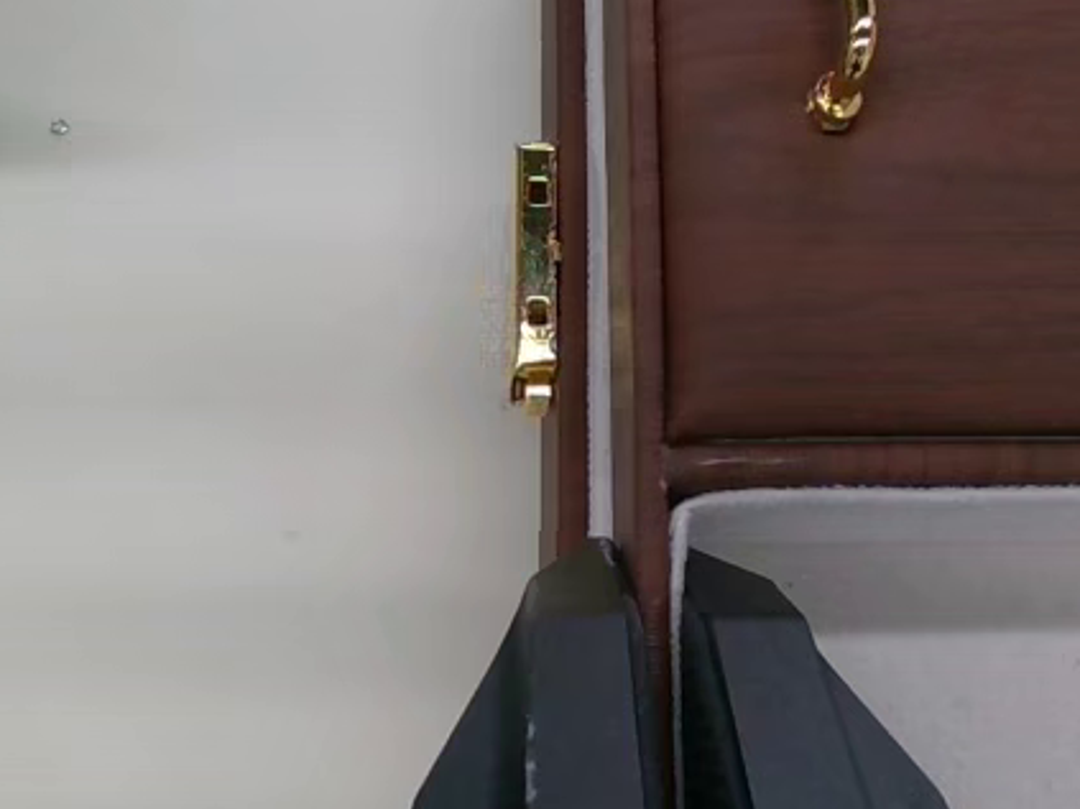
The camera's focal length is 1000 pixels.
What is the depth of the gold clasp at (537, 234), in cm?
13.6
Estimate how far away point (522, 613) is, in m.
0.080
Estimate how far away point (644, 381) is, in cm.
8.6
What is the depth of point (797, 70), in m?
0.094
